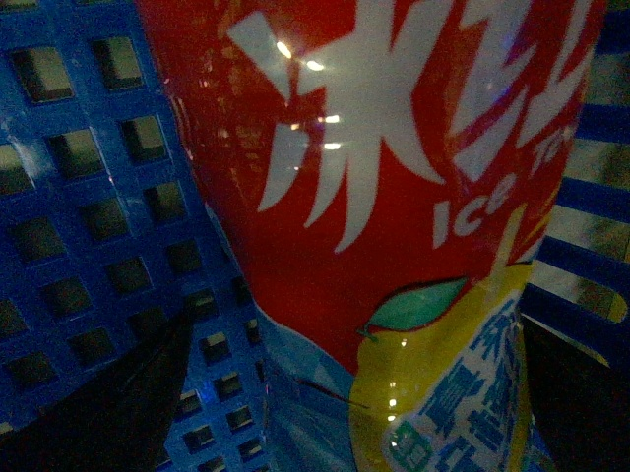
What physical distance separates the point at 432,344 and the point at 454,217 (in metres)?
0.023

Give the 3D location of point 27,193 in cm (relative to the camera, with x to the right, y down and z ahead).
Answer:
(-6.0, -1.0, 8.0)

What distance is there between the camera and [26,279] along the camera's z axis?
0.086 meters

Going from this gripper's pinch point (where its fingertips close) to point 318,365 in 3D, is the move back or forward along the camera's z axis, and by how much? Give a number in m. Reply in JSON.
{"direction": "back", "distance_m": 0.030}

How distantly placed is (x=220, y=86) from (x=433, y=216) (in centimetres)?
3.7

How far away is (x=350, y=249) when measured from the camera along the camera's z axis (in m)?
0.060

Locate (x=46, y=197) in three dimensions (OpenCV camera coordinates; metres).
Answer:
(-0.057, -0.009, 0.082)

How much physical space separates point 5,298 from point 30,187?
1.02 inches

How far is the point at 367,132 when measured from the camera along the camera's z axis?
0.055 m

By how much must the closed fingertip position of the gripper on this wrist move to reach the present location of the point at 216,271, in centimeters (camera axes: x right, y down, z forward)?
(-3.4, -1.4, 0.3)

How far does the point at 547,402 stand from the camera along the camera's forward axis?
8.7 cm

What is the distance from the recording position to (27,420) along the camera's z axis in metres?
0.095

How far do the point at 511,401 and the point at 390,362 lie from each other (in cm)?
3.0

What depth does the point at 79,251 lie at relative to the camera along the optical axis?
0.290 ft

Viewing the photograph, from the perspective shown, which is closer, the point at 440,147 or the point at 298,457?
the point at 440,147

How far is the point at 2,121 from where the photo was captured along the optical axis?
0.074m

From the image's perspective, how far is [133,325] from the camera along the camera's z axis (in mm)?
99

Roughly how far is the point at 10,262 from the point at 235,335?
0.056m

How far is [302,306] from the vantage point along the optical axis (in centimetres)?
6.6

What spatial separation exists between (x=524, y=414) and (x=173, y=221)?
0.089 meters

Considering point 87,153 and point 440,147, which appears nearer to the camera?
point 440,147

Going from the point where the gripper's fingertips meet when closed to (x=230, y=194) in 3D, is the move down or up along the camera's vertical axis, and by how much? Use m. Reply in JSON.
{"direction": "up", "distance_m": 0.030}

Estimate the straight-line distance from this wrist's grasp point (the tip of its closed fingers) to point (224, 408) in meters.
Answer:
0.049

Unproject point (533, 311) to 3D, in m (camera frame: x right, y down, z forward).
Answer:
(0.063, 0.020, 0.113)

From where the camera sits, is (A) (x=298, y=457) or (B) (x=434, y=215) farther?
(A) (x=298, y=457)
